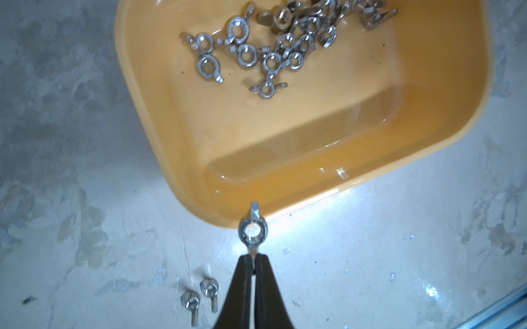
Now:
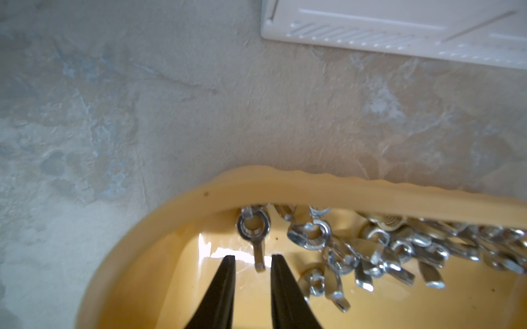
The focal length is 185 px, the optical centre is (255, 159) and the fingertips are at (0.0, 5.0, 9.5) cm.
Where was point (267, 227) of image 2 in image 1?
[218, 64]
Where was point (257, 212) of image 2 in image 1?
[208, 57]
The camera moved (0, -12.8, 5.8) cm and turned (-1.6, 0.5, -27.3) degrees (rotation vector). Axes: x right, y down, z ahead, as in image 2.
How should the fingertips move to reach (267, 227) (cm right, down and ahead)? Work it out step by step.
In image 1: (218, 64)
Lens distortion: small
With the camera's turn undone = (218, 64) rotated by (1.6, -0.5, 27.3) degrees = (266, 51)
Disparity in y = 51 - 227 = -176 px
Pixels from centre = 51 - 159 = -108 px
Depth = (focal length · move down - pixels from centre · move ahead) / disparity = (185 · (-12.8) - (-108) · 5.8) / (-176) = (-2368 - (-626.4)) / (-176) = -1741.6 / (-176) = 9.9 cm
Right of the camera ≈ 0.6 cm
Down from the camera ≈ 3.4 cm
Offset = (right, down, depth) - fingertips = (0.6, 3.4, 9.9) - (0.0, 5.0, 9.5) = (0.6, -1.6, 0.4) cm
Would closing now pinch that exact spot? maybe
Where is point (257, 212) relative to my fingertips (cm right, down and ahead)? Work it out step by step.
In image 1: (208, 57)
Lens distortion: small
With the camera's turn undone = (208, 57) rotated by (1.6, -0.5, 27.3) degrees = (260, 39)
Disparity in y = 39 - 212 = -173 px
Pixels from centre = 39 - 159 = -120 px
Depth = (focal length · move down - pixels from centre · move ahead) / disparity = (185 · (-12.8) - (-120) · 5.8) / (-173) = (-2368 - (-696)) / (-173) = -1672 / (-173) = 9.7 cm
Right of the camera ≈ 0.1 cm
Down from the camera ≈ 2.6 cm
Offset = (right, down, depth) - fingertips = (0.1, 2.6, 9.7) - (0.0, 5.0, 9.5) = (0.1, -2.4, 0.2) cm
Would closing now pinch that exact spot? no
